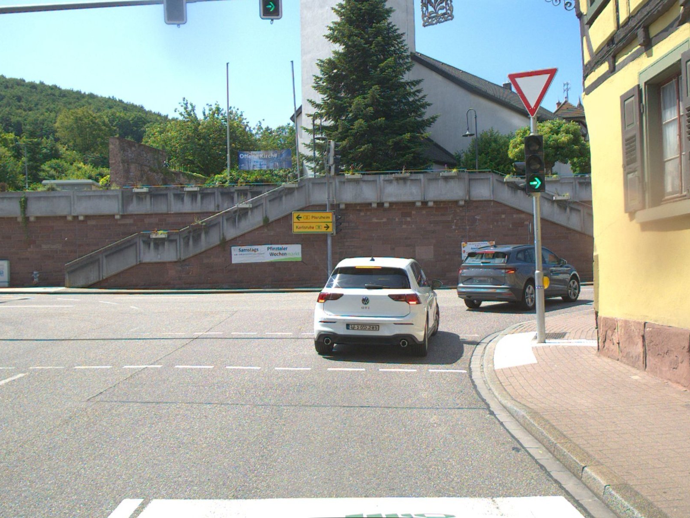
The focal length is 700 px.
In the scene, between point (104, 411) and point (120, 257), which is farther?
point (120, 257)

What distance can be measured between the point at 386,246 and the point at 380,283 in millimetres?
25126

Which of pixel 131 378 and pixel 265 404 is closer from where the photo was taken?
pixel 265 404

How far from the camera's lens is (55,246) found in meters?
37.8

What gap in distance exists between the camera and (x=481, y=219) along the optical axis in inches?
1383

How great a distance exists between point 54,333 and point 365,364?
7.48 meters

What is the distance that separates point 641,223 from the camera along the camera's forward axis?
8129 mm

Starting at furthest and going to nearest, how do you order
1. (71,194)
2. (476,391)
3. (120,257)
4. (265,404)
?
(71,194) > (120,257) > (476,391) > (265,404)

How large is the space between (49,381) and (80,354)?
2454 mm

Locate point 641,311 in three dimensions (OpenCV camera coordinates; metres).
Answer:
(3.53, 0.59, 8.21)

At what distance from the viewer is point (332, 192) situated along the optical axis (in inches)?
1364

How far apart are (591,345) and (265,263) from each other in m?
25.6

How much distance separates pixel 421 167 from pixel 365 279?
1132 inches

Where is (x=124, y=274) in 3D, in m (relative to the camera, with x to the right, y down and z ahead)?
(-11.03, 0.73, 35.17)

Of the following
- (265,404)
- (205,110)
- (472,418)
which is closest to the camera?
(472,418)

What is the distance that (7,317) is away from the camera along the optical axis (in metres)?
18.4

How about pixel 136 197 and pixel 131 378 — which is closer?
pixel 131 378

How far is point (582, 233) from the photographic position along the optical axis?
115 feet

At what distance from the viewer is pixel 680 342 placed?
716 centimetres

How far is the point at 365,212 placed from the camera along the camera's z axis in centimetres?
3513

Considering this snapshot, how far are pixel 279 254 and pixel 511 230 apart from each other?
11764mm

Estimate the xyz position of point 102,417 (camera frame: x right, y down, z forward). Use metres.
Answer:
(-2.30, 1.43, 6.68)

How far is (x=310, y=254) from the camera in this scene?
1366 inches
